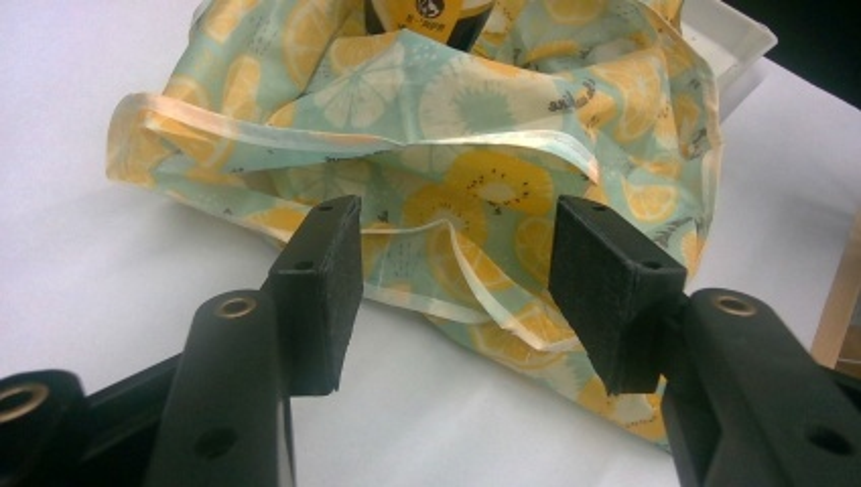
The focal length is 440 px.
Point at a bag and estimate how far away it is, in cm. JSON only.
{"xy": [309, 112], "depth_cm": 18.1}
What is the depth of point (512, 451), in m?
0.195
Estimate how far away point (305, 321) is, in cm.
7.8
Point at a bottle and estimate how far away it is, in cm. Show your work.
Location: (449, 21)
Opposite edges: (366, 25), (482, 25)
Apparent span = 482 - 366 = 116 px
Actual span ≈ 5.1 cm
Depth = focal length · actual span / apparent span = 440 · 5.1 / 116 = 19.3 cm
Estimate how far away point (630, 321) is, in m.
0.078
